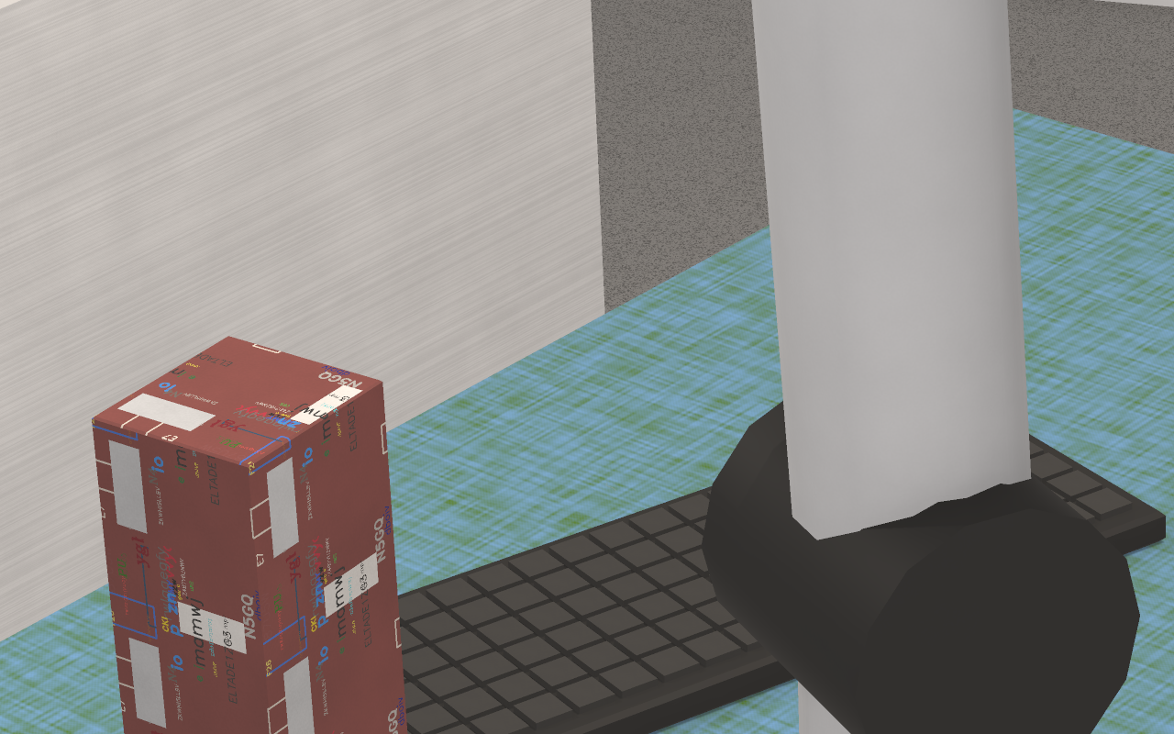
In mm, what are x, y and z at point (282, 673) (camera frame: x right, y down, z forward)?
(-103, 104, 1517)

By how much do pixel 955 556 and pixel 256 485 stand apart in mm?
235

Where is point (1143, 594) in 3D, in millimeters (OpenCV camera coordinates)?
(218, 89, 1756)

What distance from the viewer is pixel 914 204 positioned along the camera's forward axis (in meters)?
1.380

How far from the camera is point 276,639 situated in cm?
150.9

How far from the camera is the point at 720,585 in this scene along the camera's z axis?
4.974 feet

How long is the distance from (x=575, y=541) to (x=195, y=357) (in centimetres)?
27.6

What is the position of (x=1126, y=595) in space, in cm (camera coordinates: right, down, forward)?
(17.5, 7.4, 145.4)

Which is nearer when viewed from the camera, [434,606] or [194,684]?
[194,684]

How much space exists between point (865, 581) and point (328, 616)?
20.7 centimetres

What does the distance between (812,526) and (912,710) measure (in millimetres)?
69

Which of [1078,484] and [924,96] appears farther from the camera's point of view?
[1078,484]

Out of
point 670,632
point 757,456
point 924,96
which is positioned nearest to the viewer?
point 924,96

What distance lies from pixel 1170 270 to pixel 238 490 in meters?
0.661

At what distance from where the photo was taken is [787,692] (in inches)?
66.95

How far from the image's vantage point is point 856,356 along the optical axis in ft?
4.618

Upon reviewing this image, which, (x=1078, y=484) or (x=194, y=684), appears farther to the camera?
(x=1078, y=484)

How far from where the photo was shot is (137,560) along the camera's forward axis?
1.525m

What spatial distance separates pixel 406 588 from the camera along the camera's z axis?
1.785m

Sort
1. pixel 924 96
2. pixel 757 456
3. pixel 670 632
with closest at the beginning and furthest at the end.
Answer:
1. pixel 924 96
2. pixel 757 456
3. pixel 670 632

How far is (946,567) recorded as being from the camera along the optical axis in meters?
1.418

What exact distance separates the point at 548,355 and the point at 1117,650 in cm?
54.7

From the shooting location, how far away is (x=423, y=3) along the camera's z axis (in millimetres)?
2270
